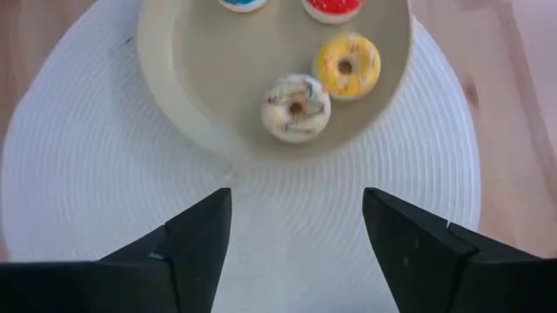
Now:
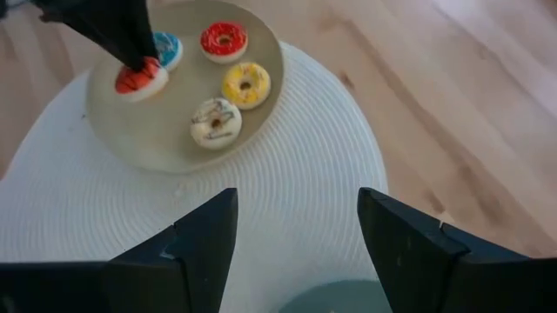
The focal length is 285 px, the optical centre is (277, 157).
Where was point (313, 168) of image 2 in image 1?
hidden
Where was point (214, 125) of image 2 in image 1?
[293, 110]
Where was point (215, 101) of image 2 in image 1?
[305, 81]
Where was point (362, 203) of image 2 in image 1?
on the gripper
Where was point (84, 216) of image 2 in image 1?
[117, 170]
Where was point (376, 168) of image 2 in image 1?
[468, 221]
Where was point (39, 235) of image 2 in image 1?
[65, 177]
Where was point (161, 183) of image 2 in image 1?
[211, 160]
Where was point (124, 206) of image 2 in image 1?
[163, 173]
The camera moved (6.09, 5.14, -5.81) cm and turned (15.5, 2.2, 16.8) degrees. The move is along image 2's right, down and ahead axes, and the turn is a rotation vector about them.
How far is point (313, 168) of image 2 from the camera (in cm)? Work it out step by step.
Same point in image 1: hidden, so can't triangulate
Depth by eye ≈ 26.4 cm
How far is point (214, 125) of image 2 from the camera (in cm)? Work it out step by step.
Same point in image 1: (293, 110)
Lens distortion: small
Without the rotation = (293, 110) rotated by (-15.5, -2.2, -16.8) degrees = (279, 186)
Disparity in x = 279 - 214 = 65 px
Pixels from centre = 279 - 277 = 2 px
Depth = (focal length × move right - pixels from centre × move ahead) / disparity = (285 × 6.09 - 2 × (-5.81)) / 65 = (1735.65 - (-11.62)) / 65 = 1747.27 / 65 = 26.9 cm
